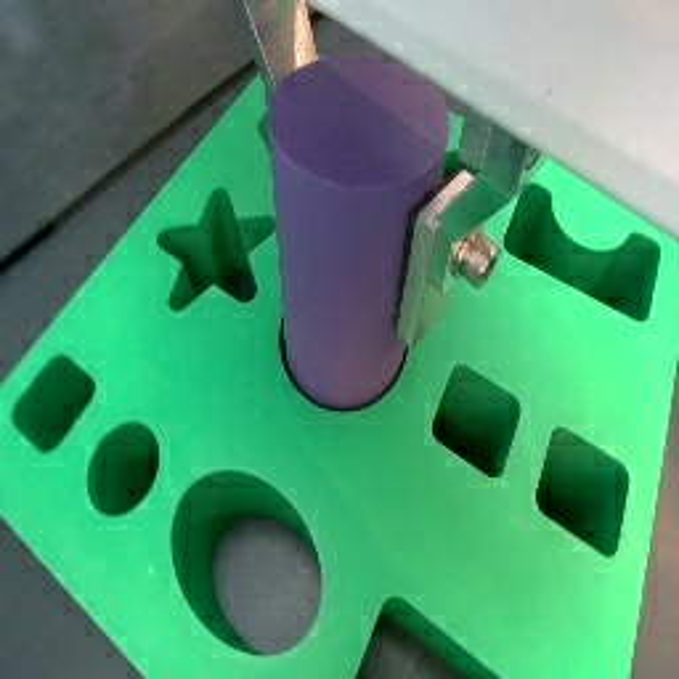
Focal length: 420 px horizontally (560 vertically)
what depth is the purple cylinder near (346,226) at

Approximately 11.1 cm

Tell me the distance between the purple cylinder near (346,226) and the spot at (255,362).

Approximately 7.2 cm

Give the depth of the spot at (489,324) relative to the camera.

Approximately 16.9 cm

